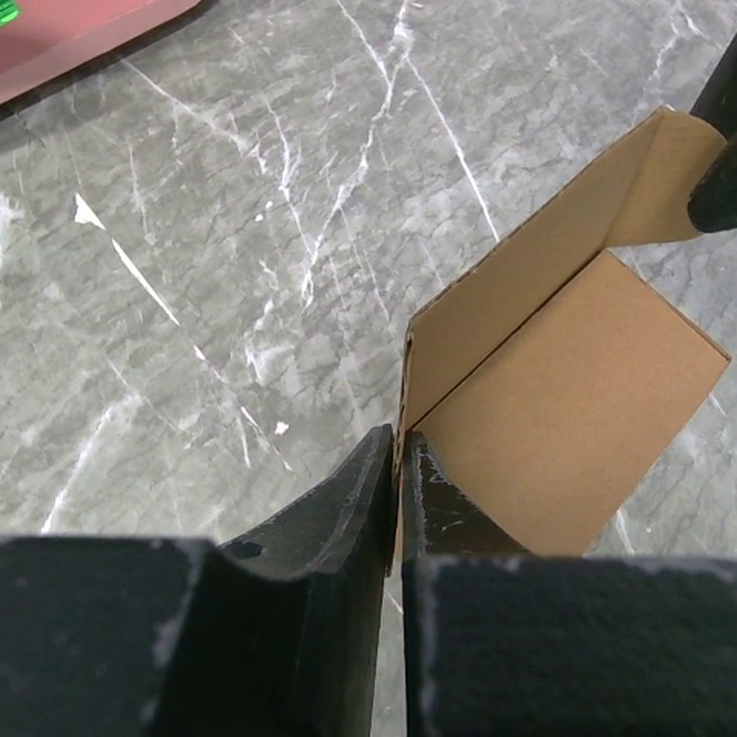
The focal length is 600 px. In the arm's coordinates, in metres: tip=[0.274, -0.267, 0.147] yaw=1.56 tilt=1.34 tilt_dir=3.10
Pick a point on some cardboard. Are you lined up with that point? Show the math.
Cardboard: at (555, 375)
Spot straight below the gripper: (375, 542)
Error right in the picture ~ 0.050 m
Error up in the picture ~ 0.033 m
Picture right, in the arm's axes = (cos(yaw), sin(yaw)) = (cos(1.56), sin(1.56)) = (0.011, 1.000)
Picture up, in the arm's axes = (-sin(yaw), cos(yaw)) = (-1.000, 0.011)
Move = error right * picture right + error up * picture up = 0.050 * (0.011, 1.000) + 0.033 * (-1.000, 0.011) = (-0.032, 0.050) m
Goal = tip + move = (0.274, -0.267) + (-0.032, 0.050) = (0.242, -0.217) m
Distance to move = sqrt((-0.032)**2 + 0.050**2) = 0.059 m
Lined up (within 0.02 m)? 0.059 >= 0.02, so no
